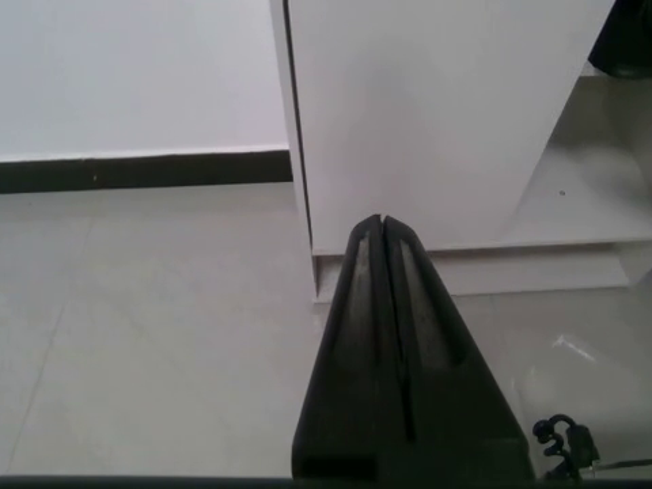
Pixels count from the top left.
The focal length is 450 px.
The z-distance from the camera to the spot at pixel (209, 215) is 848 mm.
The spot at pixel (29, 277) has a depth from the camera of 784 mm.
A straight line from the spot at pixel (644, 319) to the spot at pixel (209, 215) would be 791 mm long.
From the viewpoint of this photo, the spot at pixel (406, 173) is 504 mm away.
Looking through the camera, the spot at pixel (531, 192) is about 670 mm away.
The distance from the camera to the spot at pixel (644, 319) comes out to 716 mm.
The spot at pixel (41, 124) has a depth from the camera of 774 mm.
